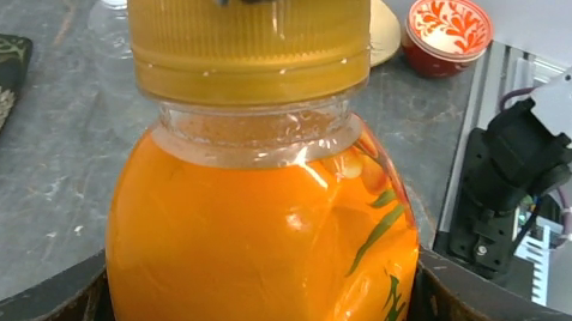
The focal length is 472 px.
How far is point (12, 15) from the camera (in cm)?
63.4
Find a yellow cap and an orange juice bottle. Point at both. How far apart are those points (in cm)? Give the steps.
Yellow cap: pixel (251, 30), depth ≈ 6.2 cm
Orange juice bottle: pixel (262, 276), depth ≈ 7.0 cm
Offset across the image ≈ 3.4 cm
Depth offset = 7.0 − 6.2 = 0.8 cm
Total distance = √(offset across the image² + depth offset²) = √(3.4² + 0.8²) = 3.5 cm
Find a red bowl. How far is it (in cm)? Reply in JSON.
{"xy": [450, 30], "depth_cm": 67.4}
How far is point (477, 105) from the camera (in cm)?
66.2
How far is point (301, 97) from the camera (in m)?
0.069
